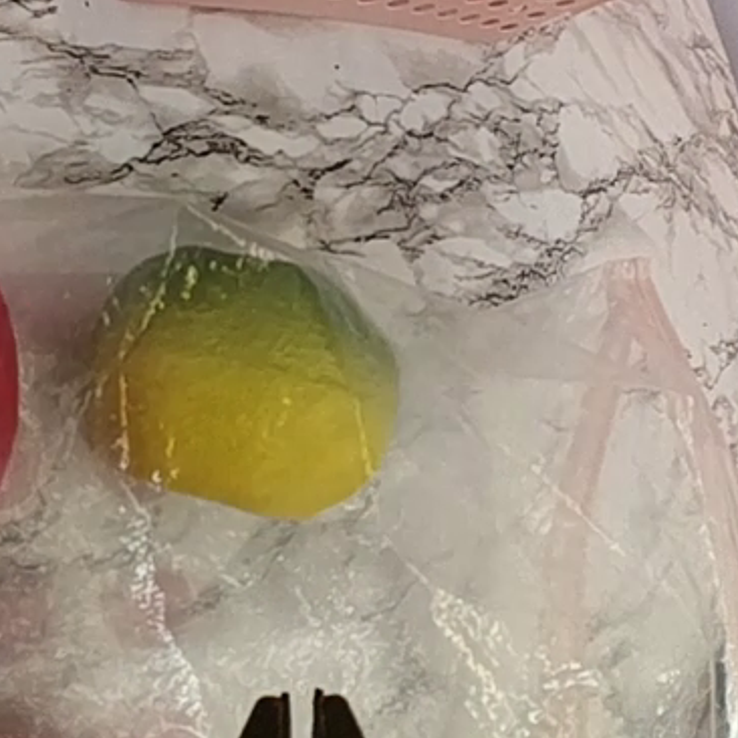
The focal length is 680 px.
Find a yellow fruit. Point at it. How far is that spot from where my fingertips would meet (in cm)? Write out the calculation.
Where the fingertips would meet: at (304, 722), depth ~ 9.3 cm
Yellow fruit: at (240, 394), depth ~ 12.6 cm
Ahead = object depth - fingertip depth = 12.6 - 9.3 = 3.3 cm
Right of the fingertips ~ -1.1 cm
Down from the fingertips ~ -4.8 cm
Distance = sqrt(ahead**2 + right**2 + down**2) = sqrt(3.3**2 + (-1.1)**2 + (-4.8)**2) = 5.9 cm
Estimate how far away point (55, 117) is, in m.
0.175
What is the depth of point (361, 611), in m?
0.216
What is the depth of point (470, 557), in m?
0.243
